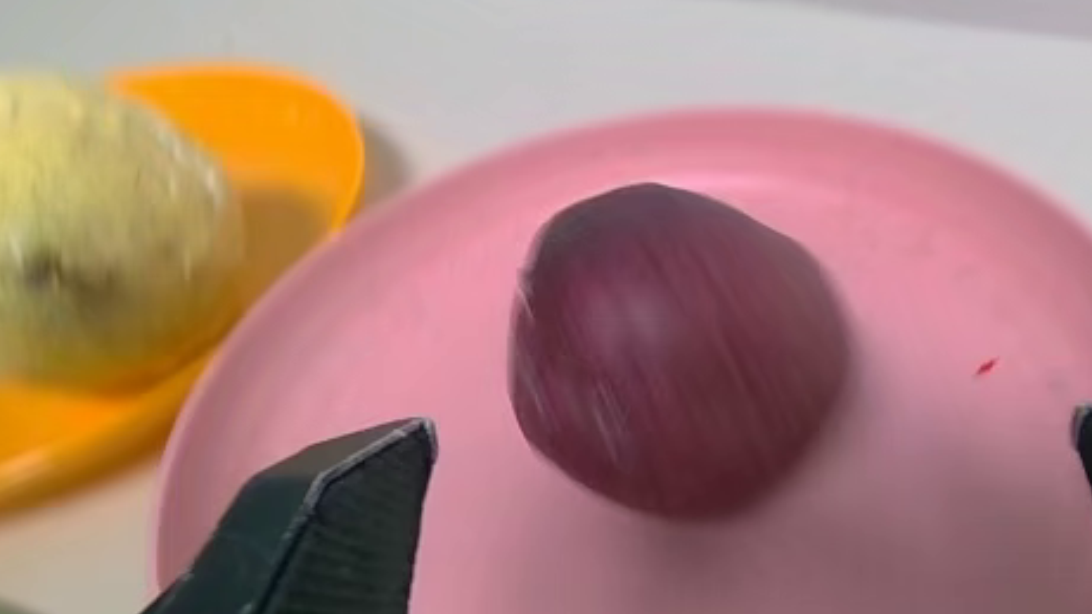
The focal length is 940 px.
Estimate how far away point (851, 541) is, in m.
0.168
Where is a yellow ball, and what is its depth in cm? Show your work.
Pixel: (76, 228)
Edges: (76, 84), (76, 385)
Size in the image = 385 - 84 = 301 px
Physical size ~ 6.8 cm
Distance = focal length * physical size / size in the image = 940 * 6.8 / 301 = 21.2 cm
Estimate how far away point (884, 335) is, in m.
0.205
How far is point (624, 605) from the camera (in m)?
0.165
